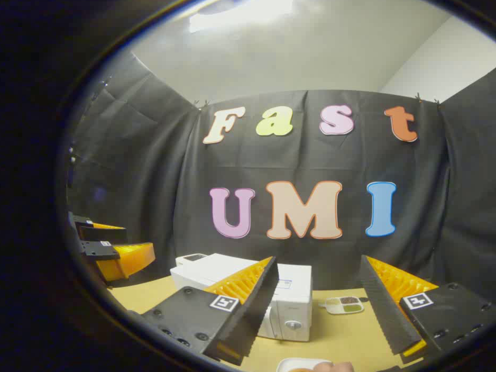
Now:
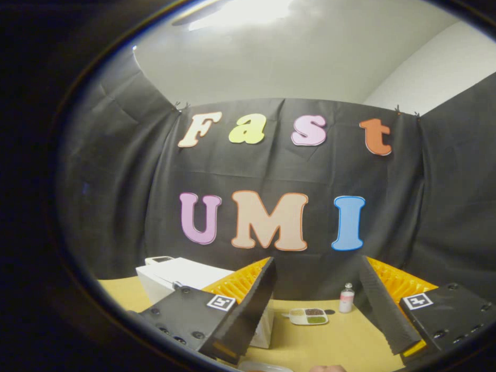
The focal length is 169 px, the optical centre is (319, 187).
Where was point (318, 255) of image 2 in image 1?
[353, 242]
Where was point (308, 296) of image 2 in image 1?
[343, 284]
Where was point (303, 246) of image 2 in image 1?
[339, 233]
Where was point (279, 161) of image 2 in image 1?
[310, 151]
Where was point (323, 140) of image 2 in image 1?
[352, 129]
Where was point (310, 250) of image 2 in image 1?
[345, 237]
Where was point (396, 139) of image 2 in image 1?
[421, 126]
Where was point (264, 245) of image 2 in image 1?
[300, 234]
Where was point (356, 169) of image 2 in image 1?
[385, 155]
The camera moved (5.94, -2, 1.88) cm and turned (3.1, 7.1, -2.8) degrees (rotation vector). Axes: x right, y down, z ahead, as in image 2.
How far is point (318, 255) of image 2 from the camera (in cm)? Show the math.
Same point in image 1: (353, 242)
Lens distortion: too large to triangulate
Estimated depth ≈ 74.6 cm
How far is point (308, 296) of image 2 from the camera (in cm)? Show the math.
Same point in image 1: (343, 284)
Lens distortion: too large to triangulate
Estimated depth ≈ 69.6 cm
